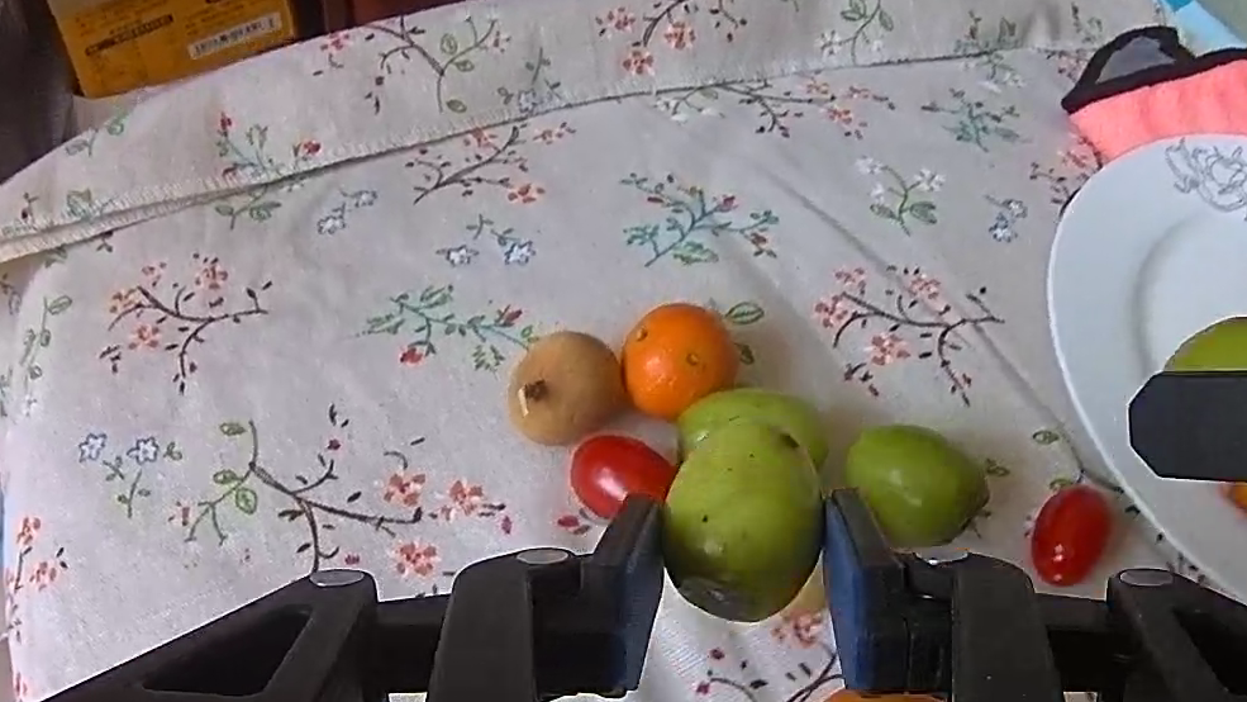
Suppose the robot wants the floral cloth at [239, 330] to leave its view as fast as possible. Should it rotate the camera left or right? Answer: Right.
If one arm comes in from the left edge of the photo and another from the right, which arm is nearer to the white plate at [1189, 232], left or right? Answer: Right.
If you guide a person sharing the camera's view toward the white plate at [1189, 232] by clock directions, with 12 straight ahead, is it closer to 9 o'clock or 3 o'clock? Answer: 3 o'clock.
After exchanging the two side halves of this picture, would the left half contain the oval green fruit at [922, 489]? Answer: Yes.
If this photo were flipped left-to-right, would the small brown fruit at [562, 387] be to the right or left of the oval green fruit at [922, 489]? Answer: Right.
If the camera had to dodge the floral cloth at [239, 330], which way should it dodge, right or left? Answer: Right.
